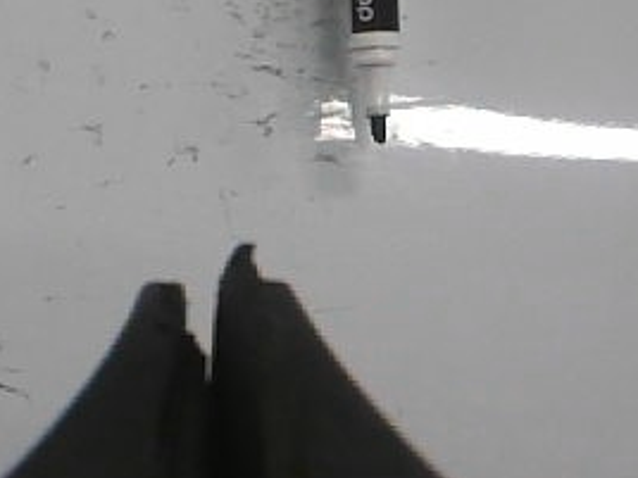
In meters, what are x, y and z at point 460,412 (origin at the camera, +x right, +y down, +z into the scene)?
(0.040, 0.049, 0.348)

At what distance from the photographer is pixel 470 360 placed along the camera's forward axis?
13.70 inches

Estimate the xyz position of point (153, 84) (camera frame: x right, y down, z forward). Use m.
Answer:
(-0.048, -0.045, 0.338)

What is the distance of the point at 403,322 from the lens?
13.63 inches

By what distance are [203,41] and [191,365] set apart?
0.765 feet

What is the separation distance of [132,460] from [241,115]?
0.851ft

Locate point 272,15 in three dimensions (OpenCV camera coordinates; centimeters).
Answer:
(-1.3, -6.6, 34.0)

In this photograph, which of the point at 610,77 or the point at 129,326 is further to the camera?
the point at 610,77

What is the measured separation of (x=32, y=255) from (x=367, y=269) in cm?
9.8

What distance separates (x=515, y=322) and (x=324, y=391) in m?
0.255

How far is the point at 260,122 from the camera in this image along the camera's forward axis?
341mm

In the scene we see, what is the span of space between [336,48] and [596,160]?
3.23 inches

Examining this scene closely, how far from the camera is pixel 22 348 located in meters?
0.338

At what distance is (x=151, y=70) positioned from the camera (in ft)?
1.108

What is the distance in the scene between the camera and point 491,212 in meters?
0.347

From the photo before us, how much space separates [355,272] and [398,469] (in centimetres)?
25.7

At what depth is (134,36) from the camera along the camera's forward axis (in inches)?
13.26

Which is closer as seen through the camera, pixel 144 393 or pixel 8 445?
pixel 144 393

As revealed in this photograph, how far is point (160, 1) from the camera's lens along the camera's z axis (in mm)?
337

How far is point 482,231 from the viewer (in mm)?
347

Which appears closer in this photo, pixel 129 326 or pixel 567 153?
pixel 129 326
